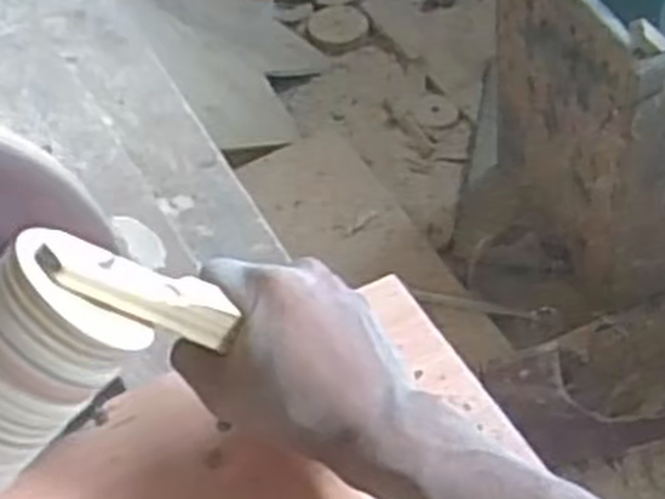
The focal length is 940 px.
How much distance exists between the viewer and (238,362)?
42.4 centimetres

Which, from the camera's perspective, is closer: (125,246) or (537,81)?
(125,246)

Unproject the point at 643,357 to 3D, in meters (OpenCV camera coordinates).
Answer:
(0.285, 0.100, 0.833)

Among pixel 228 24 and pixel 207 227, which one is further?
pixel 228 24

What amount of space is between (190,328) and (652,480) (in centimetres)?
51.5

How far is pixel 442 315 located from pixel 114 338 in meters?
0.52

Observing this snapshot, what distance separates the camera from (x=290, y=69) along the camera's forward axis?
43.83 inches

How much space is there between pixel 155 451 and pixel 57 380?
4.83 inches

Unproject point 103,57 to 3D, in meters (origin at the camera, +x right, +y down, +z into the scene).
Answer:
(-0.167, -0.144, 0.754)

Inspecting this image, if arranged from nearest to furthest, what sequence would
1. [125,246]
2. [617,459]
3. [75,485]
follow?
[75,485]
[125,246]
[617,459]

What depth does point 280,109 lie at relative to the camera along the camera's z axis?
1052 millimetres

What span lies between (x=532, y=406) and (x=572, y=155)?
220mm

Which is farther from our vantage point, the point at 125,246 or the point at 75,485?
the point at 125,246

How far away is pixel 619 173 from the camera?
72.7 cm

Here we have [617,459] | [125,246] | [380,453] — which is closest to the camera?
[380,453]

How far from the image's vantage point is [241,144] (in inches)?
39.29

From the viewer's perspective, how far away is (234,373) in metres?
0.42

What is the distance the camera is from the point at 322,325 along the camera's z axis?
425 millimetres

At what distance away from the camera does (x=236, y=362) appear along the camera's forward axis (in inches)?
16.70

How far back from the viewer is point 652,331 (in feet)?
2.79

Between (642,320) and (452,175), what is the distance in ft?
0.89

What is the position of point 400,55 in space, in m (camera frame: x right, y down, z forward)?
(0.085, -0.237, 1.161)

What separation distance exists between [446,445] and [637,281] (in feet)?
1.69
